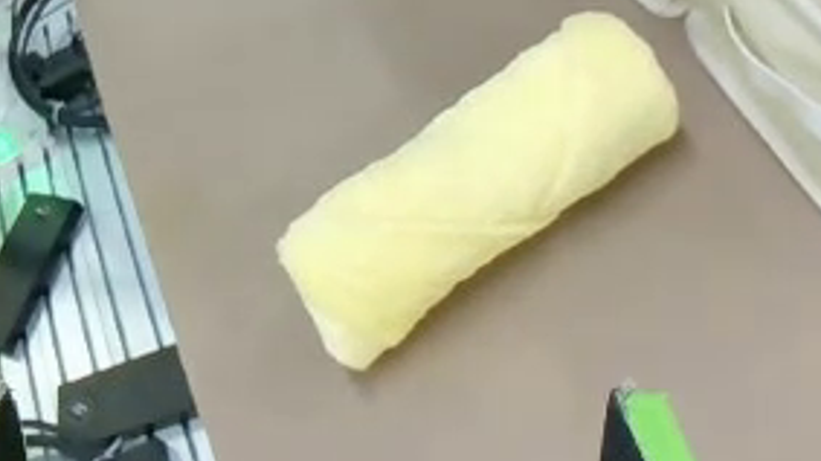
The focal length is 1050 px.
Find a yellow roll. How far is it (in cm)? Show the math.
Pixel: (480, 187)
Edges: (307, 310), (650, 52)
Size in pixels = sqrt((650 - 307)**2 + (310 - 52)**2) = 429 px
True size ~ 21.8 cm
Depth = focal length * true size / size in pixels = 1050 * 21.8 / 429 = 53.4 cm
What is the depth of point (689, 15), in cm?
57.8
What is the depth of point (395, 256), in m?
0.518
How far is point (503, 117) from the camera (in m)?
0.530
